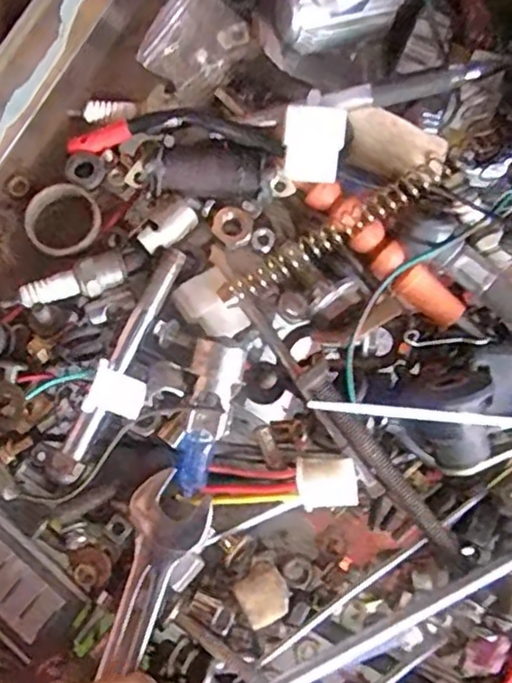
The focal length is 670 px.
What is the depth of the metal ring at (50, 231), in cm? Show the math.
Opposite edges: (22, 220), (102, 220)
Actual size ≈ 3.3 cm
Size in the image = 102 - 22 = 80 px
Distance = focal length × actual size / size in the image = 670 × 3.3 / 80 = 27.6 cm
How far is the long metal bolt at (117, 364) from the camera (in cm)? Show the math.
Opposite edges: (182, 251), (55, 481)
Actual size ≈ 10.2 cm
Size in the image = √((182 - 55)² + (481 - 251)²) = 263 px
Distance = focal length × actual size / size in the image = 670 × 10.2 / 263 = 26.0 cm
